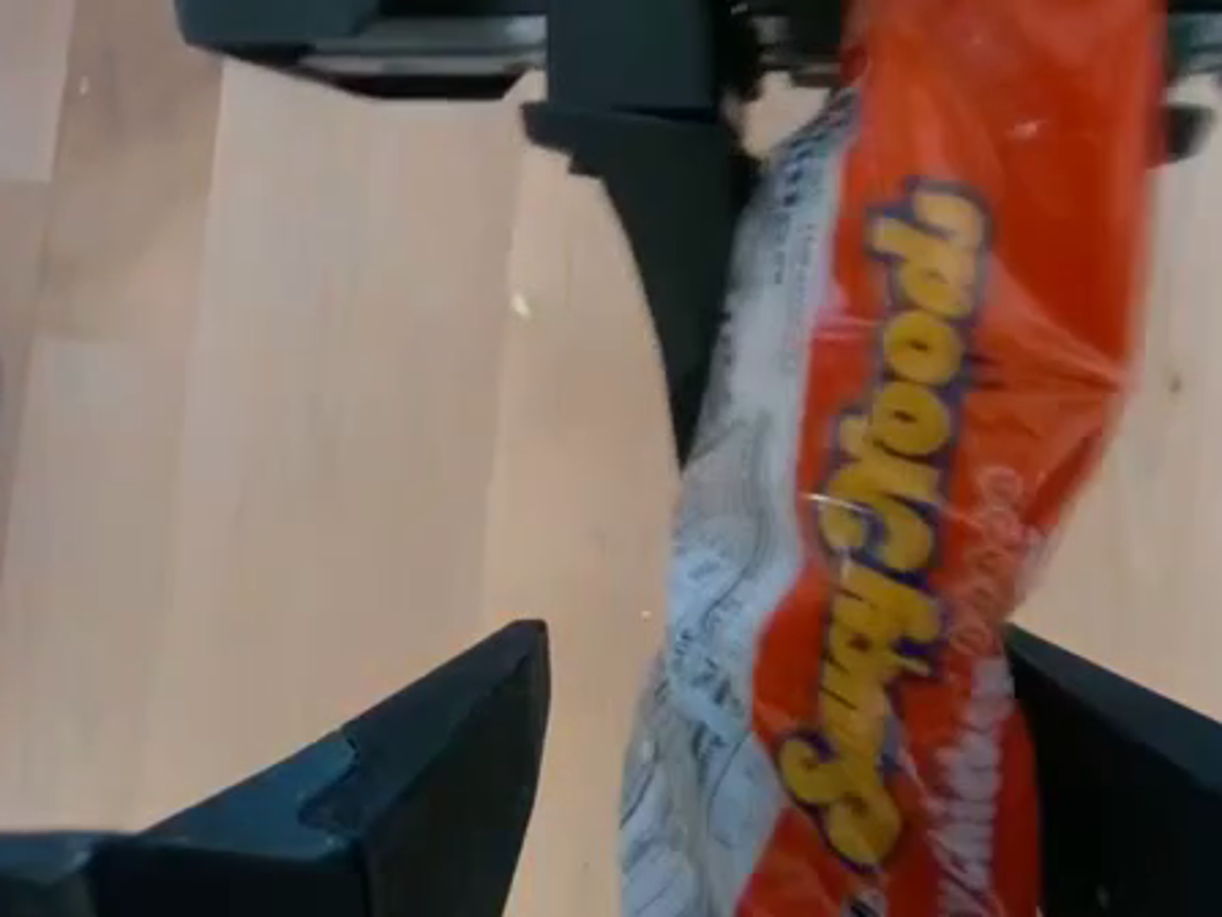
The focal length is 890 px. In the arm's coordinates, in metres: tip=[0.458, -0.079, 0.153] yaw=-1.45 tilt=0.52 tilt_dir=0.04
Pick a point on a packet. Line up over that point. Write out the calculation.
Packet: pixel (887, 492)
Where the gripper would land: (755, 654)
Gap right in the picture ≈ 0.008 m
Gap up in the picture ≈ 0.015 m
Picture right, in the arm's axes = (cos(yaw), sin(yaw)) = (cos(-1.45), sin(-1.45)) = (0.121, -0.993)
Picture up, in the arm's axes = (-sin(yaw), cos(yaw)) = (0.993, 0.121)
Move = gap right × picture right + gap up × picture up = 0.008 × (0.121, -0.993) + 0.015 × (0.993, 0.121) = (0.016, -0.006) m
Goal = tip + move = (0.458, -0.079) + (0.016, -0.006) = (0.474, -0.085) m
Distance to move = √(0.016² + (-0.006)²) = 0.017 m
Lined up before moving (within 0.02 m)? 0.017 < 0.02, so yes
